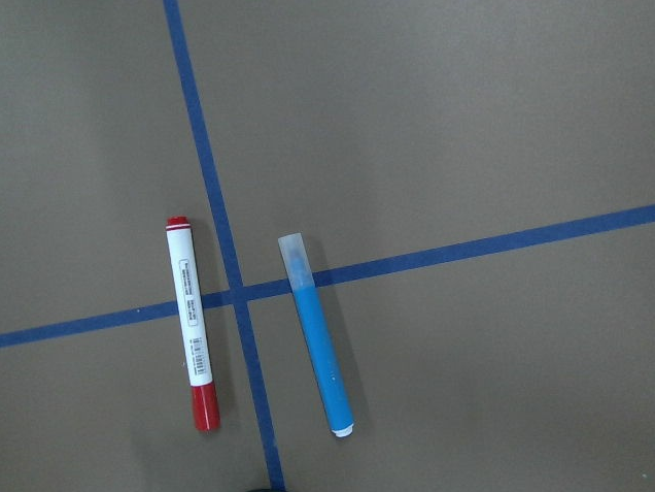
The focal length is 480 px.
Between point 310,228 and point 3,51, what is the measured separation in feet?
0.865

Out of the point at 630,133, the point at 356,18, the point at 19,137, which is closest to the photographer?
the point at 630,133

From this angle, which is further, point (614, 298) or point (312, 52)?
point (312, 52)

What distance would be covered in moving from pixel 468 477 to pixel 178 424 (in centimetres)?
19.7

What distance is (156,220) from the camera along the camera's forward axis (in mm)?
330

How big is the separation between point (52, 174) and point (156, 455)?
215 millimetres

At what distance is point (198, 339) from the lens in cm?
31.5

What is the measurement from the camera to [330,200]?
30.8 centimetres

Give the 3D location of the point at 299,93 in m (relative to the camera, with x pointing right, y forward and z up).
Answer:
(-0.018, 0.308, 0.099)

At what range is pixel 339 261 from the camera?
1.012ft

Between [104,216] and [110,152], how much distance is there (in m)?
0.045

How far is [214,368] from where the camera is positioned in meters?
0.327

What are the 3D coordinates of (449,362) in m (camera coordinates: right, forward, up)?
(0.077, 0.299, -0.073)

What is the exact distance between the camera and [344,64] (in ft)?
0.992

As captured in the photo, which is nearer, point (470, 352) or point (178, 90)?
point (470, 352)

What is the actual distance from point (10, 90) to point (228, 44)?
170mm

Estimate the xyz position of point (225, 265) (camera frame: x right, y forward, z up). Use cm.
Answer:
(-7.0, 32.3, -1.3)

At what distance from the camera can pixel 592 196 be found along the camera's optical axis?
0.280m

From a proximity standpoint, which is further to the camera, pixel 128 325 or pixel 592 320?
pixel 128 325

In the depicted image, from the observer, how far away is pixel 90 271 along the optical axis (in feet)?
1.119

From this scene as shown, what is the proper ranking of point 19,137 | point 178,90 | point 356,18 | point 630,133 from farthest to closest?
point 19,137, point 178,90, point 356,18, point 630,133

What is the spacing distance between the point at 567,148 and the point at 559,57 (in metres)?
0.054

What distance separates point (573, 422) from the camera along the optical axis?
28.7 centimetres
